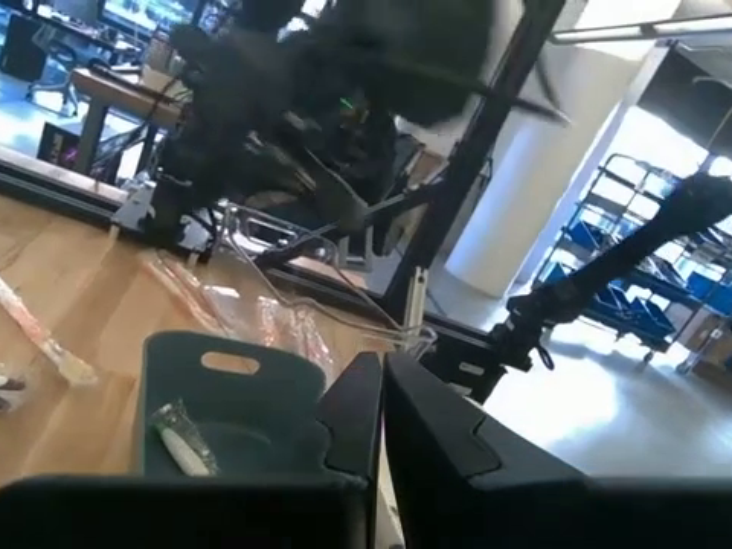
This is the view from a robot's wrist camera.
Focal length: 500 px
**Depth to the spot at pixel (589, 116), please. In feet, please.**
Roughly 13.7 feet

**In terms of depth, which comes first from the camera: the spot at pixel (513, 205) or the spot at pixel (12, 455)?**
The spot at pixel (12, 455)

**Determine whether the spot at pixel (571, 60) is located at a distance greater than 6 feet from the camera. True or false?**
True

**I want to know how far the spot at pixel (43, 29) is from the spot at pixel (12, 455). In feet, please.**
Roughly 14.5 feet

